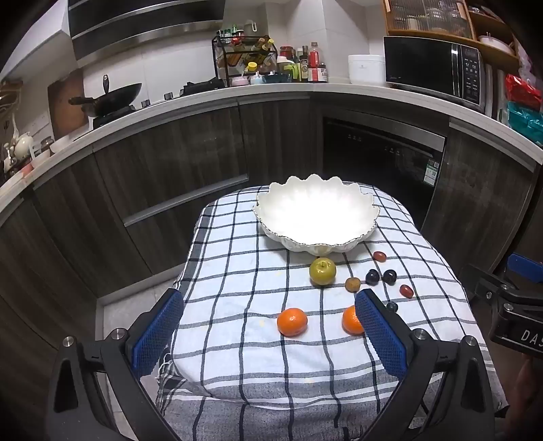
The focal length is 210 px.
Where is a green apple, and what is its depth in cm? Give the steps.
Location: (322, 270)
Opposite edges: (322, 257), (322, 286)
Size in the image = 286 − 257 = 29 px
Physical size ≈ 5.0 cm
Distance from the camera = focal length × physical size ÷ size in the image = 210 × 5.0 ÷ 29 = 36.2 cm
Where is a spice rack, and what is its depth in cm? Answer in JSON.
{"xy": [244, 57], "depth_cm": 90.2}
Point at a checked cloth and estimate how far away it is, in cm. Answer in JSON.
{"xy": [237, 271], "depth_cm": 39.8}
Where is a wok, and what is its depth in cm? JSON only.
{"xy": [115, 98], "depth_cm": 55.8}
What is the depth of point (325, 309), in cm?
31.6
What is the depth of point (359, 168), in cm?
81.3
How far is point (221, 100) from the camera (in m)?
0.662
